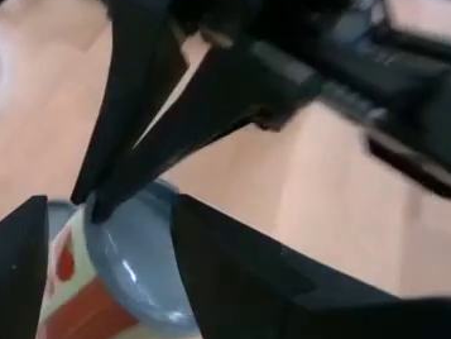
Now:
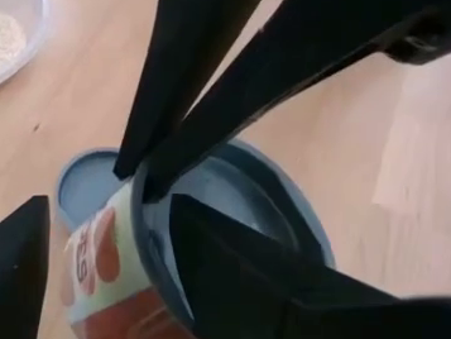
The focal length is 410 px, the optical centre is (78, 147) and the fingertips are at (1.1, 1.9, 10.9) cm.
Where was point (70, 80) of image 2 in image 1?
[24, 136]
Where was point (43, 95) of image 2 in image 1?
[0, 148]
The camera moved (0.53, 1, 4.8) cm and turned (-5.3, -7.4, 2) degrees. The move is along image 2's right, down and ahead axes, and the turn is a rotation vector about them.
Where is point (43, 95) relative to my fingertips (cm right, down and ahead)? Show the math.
Match in image 1: (0, 148)
Lens distortion: small
Without the rotation = (0, 148) rotated by (5.3, 7.4, -2) degrees = (53, 112)
Shift in y = 112 - 95 = 17 px
Pixels from centre = 112 - 147 = -35 px
Depth = (focal length * move down - pixels from centre * move ahead) / shift = (410 * 1 - (-35) * 4.8) / 17 = (410 - (-168)) / 17 = 578 / 17 = 34.0 cm
Right of the camera = (x - centre x) * depth / focal length = (43 - 78) * 34.0 / 410 = -2.9 cm
Down from the camera = (y - centre y) * depth / focal length = (95 - 147) * 34.0 / 410 = -4.3 cm
From the fingertips = (right, down, depth) - fingertips = (-2.9, -4.3, 34.0) - (1.1, 1.9, 10.9) = (-4.0, -6.2, 23.1) cm
Would closing now pinch that exact spot? no
